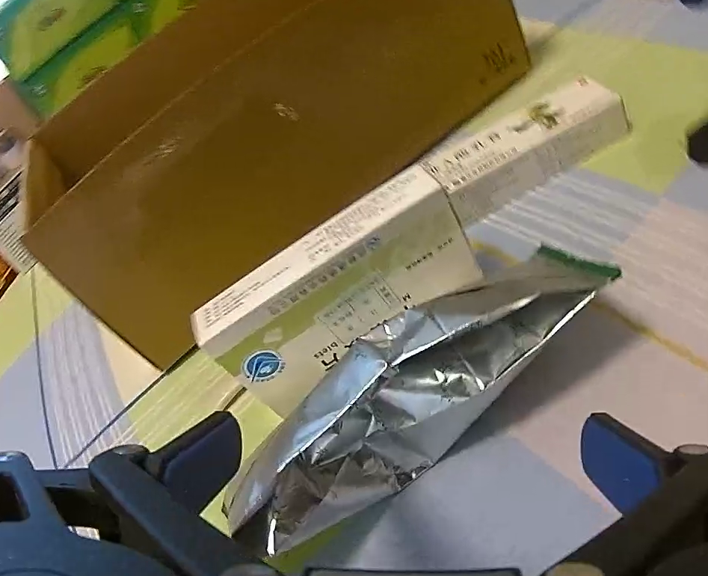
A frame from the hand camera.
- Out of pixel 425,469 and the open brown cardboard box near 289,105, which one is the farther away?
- The open brown cardboard box near 289,105
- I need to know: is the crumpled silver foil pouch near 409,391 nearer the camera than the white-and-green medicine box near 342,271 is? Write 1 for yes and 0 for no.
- 1
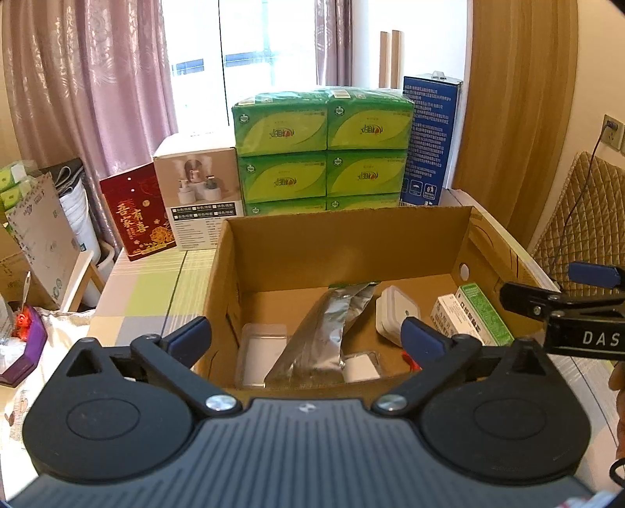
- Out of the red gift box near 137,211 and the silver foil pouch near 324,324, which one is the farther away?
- The red gift box
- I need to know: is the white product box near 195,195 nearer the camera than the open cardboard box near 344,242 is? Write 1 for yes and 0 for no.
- 0
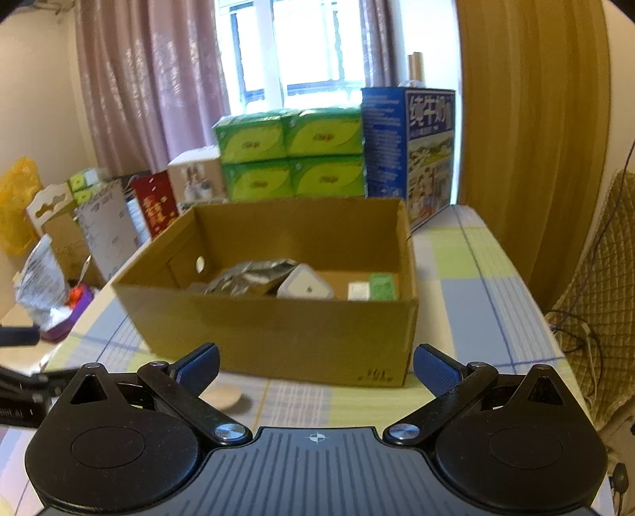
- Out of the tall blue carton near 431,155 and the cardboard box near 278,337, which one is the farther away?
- The tall blue carton
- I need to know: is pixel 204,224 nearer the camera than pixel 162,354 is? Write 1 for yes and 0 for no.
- 0
